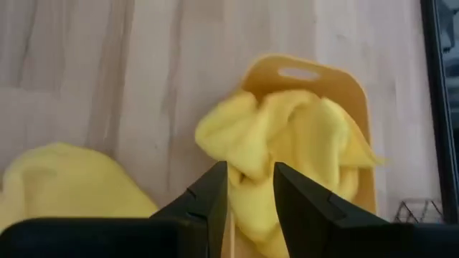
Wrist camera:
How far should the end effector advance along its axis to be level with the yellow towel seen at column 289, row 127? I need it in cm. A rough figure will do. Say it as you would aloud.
nine centimetres
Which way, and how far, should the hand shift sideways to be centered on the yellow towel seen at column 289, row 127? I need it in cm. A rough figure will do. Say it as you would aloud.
four centimetres to the right
